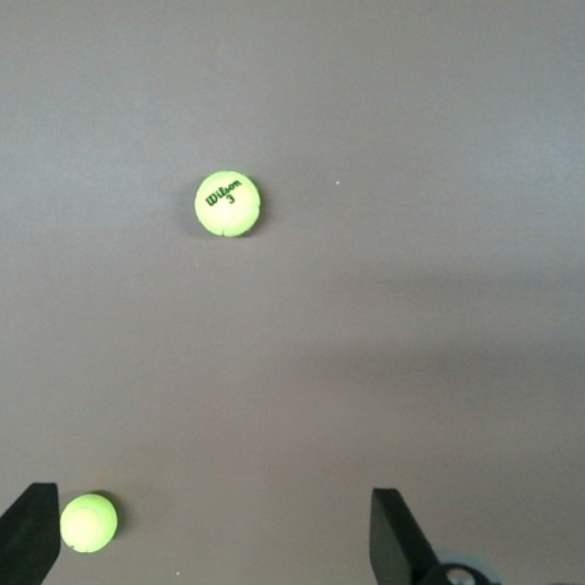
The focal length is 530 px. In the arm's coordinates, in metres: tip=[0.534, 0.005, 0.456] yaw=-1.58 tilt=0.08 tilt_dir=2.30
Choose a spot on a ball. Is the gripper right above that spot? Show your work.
Ball: at (227, 196)
Spot straight below the gripper: (264, 313)
Offset right in the picture ≈ -0.033 m
Offset up in the picture ≈ 0.131 m
Picture right, in the arm's axes = (cos(yaw), sin(yaw)) = (cos(-1.58), sin(-1.58)) = (-0.009, -1.000)
Picture up, in the arm's axes = (-sin(yaw), cos(yaw)) = (1.000, -0.009)
Move = offset right × picture right + offset up × picture up = -0.033 × (-0.009, -1.000) + 0.131 × (1.000, -0.009) = (0.131, 0.032) m
Goal = tip + move = (0.534, 0.005) + (0.131, 0.032) = (0.665, 0.037) m
Length of the move = √(0.131² + 0.032²) = 0.135 m
Lined up (within 0.02 m)? 0.135 ≥ 0.02, so no
